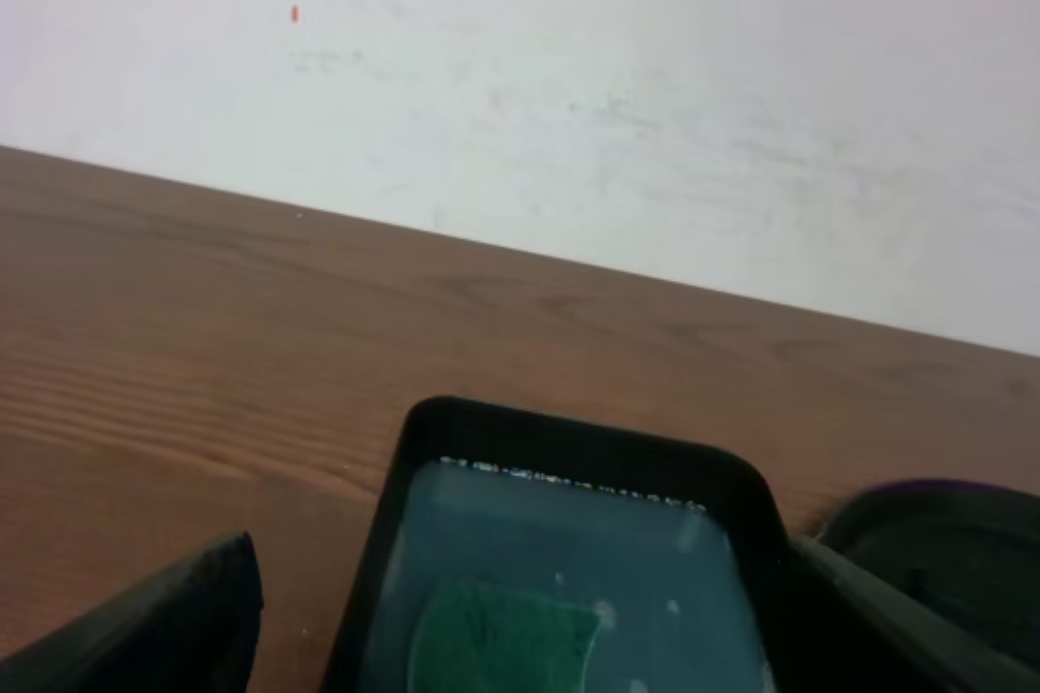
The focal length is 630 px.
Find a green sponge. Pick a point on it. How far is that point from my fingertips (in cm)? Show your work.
Where the fingertips would meet: at (508, 566), depth ~ 9.5 cm
Green sponge: at (501, 641), depth ~ 23.6 cm
Ahead = object depth - fingertip depth = 23.6 - 9.5 = 14.1 cm
Right of the fingertips ~ -0.4 cm
Down from the fingertips ~ 7.8 cm
Distance = sqrt(ahead**2 + right**2 + down**2) = sqrt(14.1**2 + (-0.4)**2 + 7.8**2) = 16.1 cm
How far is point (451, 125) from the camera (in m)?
0.541
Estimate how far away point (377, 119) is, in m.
0.537
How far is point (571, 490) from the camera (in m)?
0.334
